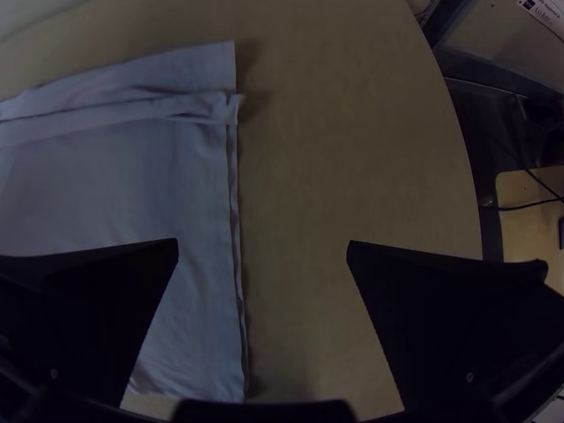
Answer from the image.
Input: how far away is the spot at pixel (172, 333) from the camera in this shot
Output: 23.6 cm
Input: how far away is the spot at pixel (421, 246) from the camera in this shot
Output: 27.3 cm
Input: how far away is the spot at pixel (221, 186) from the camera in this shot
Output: 25.7 cm
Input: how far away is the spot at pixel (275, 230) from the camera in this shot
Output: 26.0 cm
